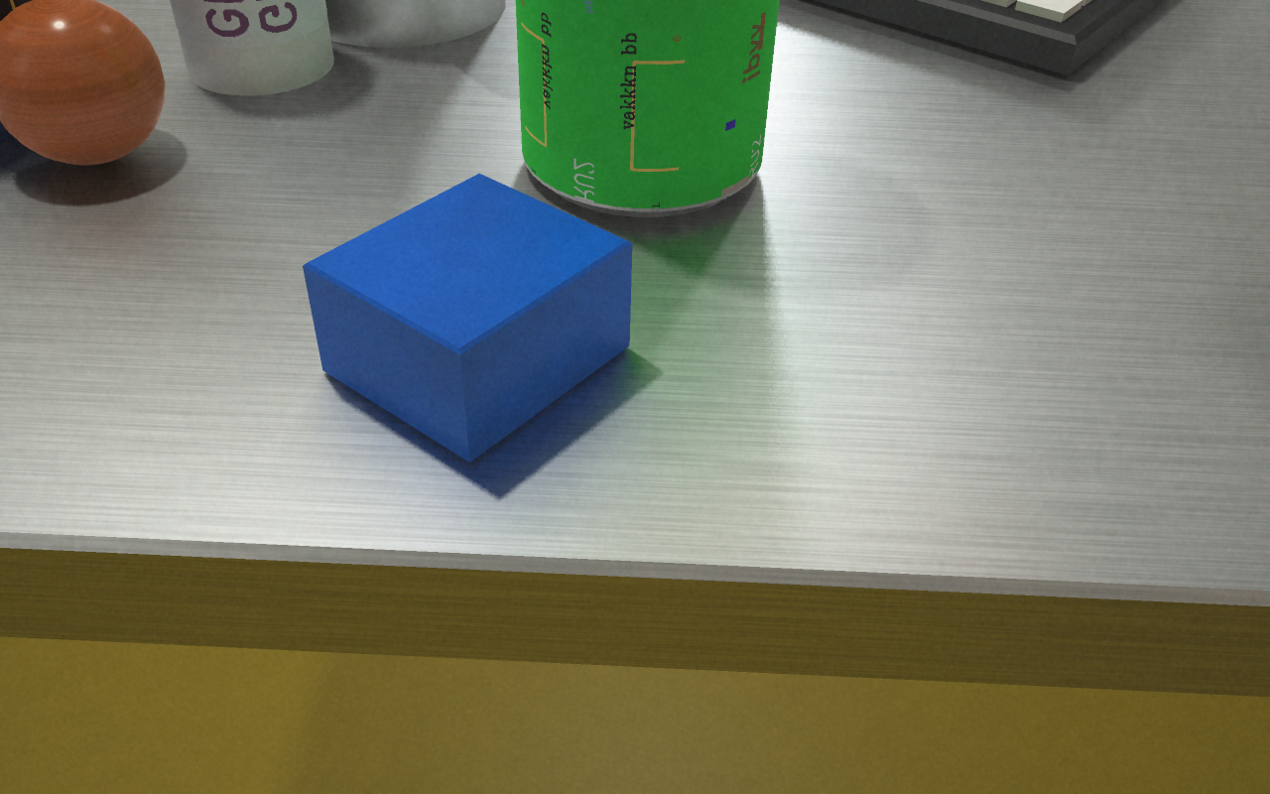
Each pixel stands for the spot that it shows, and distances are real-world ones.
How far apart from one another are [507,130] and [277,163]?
0.07 metres

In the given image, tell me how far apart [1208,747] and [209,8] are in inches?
45.96

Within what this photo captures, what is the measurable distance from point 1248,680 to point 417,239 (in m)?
0.18

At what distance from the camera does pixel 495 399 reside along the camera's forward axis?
0.716ft

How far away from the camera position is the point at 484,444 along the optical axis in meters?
0.22

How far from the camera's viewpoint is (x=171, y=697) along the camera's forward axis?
1.15 meters

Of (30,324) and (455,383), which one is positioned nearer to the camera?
(455,383)

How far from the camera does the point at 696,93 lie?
270 mm

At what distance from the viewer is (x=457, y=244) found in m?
0.23

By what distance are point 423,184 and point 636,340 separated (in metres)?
0.09

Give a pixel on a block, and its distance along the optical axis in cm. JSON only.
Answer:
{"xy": [471, 311], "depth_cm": 21.3}

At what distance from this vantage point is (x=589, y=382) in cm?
24.1

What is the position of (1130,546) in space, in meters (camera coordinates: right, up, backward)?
(0.091, -0.027, -0.209)

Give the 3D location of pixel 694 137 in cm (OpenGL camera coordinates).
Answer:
(1.4, 6.3, -27.7)

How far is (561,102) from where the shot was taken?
0.908 ft

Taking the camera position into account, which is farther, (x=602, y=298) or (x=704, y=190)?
(x=704, y=190)

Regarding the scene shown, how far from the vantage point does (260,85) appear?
1.117 ft
